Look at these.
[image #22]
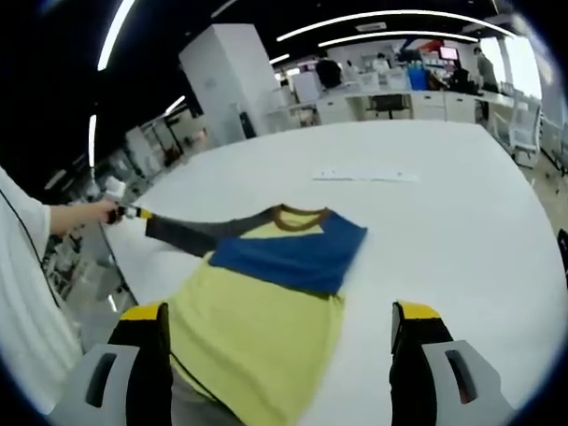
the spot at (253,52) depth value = 2.5 metres
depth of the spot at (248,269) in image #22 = 0.4 metres
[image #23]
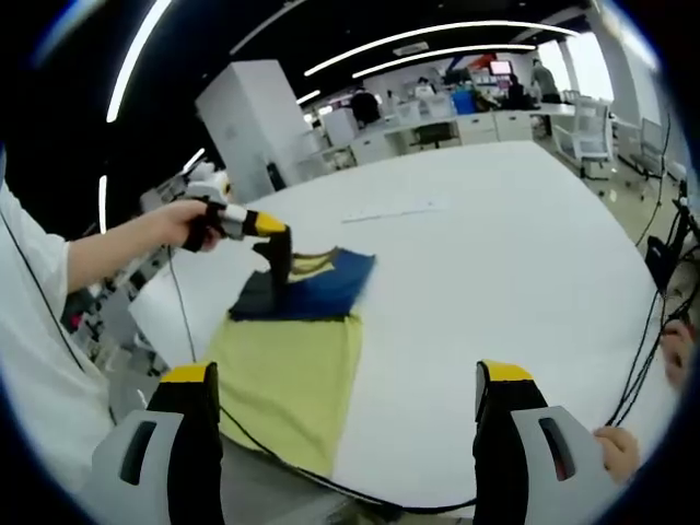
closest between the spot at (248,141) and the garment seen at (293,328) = The garment seen at (293,328)
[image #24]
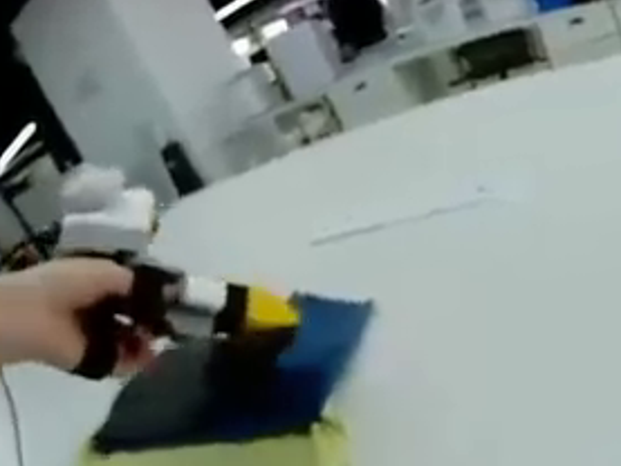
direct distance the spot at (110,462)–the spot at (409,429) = 0.3 metres
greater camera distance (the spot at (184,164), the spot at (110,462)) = The spot at (184,164)
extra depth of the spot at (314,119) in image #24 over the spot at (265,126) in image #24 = 1.2 metres
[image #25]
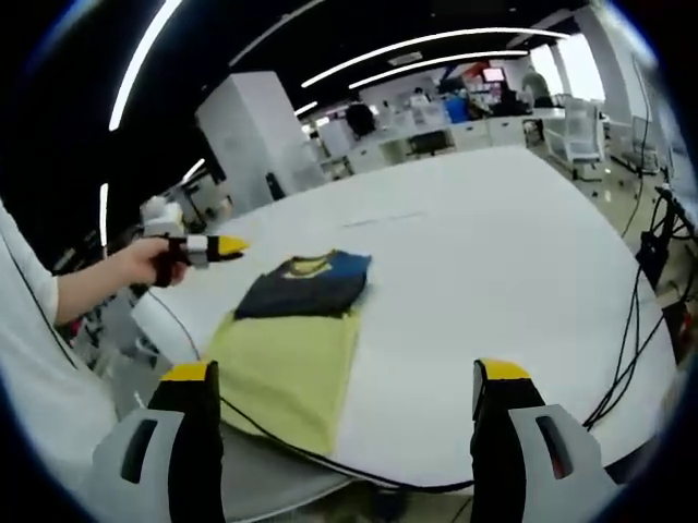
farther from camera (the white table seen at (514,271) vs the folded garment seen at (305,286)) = The folded garment
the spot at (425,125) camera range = 2.0 metres
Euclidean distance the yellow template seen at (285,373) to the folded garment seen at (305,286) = 0.2 metres
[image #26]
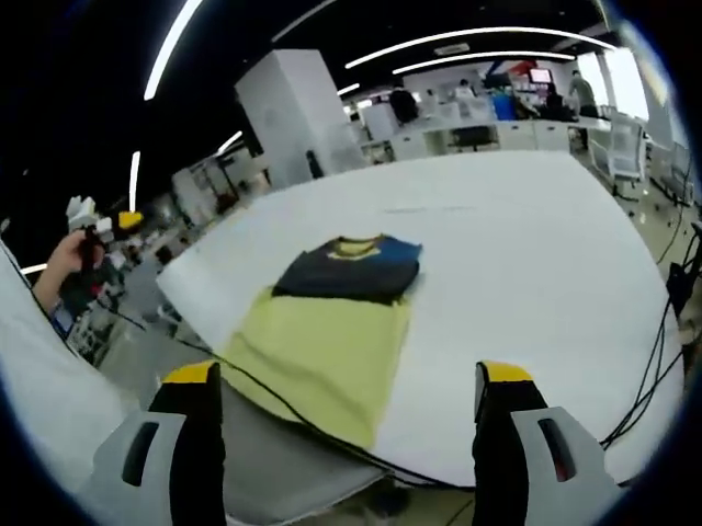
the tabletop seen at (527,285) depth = 0.3 metres
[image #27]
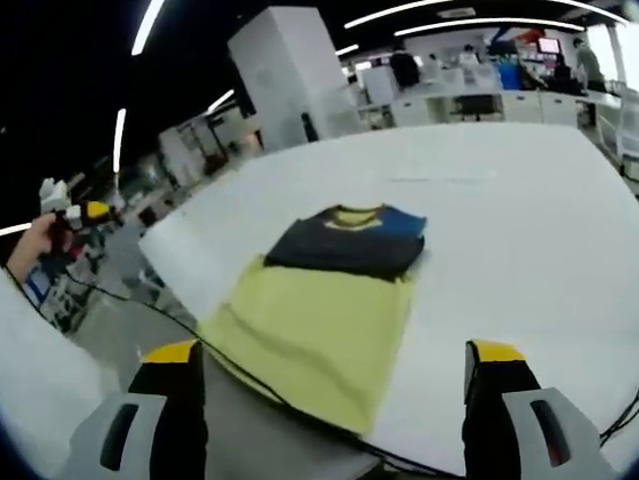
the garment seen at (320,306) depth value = 0.4 metres
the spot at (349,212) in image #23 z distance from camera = 0.7 metres
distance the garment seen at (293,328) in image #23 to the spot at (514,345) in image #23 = 0.3 metres
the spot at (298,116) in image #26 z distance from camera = 2.6 metres
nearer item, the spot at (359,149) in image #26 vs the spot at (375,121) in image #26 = The spot at (375,121) in image #26
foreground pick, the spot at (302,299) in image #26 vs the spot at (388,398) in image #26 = The spot at (388,398) in image #26
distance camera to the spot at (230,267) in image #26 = 0.8 metres
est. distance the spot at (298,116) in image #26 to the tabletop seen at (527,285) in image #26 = 3.1 metres
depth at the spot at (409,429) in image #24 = 0.3 metres
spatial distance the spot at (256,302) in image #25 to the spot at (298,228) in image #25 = 0.4 metres
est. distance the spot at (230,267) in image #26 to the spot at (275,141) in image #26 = 2.9 metres
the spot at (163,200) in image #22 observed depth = 1.0 metres
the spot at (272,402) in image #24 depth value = 0.4 metres
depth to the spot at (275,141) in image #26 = 3.0 metres
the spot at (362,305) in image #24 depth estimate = 0.5 metres
